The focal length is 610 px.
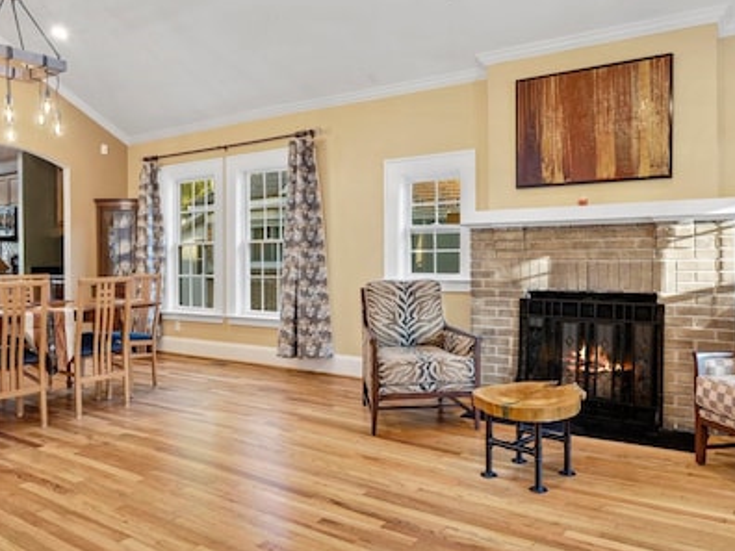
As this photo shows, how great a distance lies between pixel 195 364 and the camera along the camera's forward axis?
6.81 meters

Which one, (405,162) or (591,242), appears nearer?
(591,242)

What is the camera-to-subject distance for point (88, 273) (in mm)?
7742

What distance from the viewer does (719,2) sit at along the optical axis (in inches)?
154

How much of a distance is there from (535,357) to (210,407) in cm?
256

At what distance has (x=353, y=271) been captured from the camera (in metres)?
6.03

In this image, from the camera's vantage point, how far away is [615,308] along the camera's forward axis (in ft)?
14.2

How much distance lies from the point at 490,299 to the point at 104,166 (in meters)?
5.42

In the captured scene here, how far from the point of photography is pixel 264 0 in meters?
5.07

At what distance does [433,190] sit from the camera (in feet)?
18.4

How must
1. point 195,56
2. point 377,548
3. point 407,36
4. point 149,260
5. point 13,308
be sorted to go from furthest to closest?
point 149,260 → point 195,56 → point 407,36 → point 13,308 → point 377,548

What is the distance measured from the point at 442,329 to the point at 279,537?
95.3 inches

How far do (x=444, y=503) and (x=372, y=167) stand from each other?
12.0ft

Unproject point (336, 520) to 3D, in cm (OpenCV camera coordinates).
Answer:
(-13, 108, 274)

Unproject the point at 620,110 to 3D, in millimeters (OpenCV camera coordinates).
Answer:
(1822, -1188, 4286)

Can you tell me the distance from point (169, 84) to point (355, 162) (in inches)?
91.1

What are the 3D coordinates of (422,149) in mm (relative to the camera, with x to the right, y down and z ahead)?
(508, -1157, 5525)

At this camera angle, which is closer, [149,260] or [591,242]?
[591,242]

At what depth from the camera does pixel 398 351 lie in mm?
4396

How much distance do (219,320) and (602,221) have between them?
4.52 m

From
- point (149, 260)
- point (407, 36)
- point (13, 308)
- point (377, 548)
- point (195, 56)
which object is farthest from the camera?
point (149, 260)

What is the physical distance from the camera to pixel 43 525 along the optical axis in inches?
108

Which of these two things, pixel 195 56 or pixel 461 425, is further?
pixel 195 56
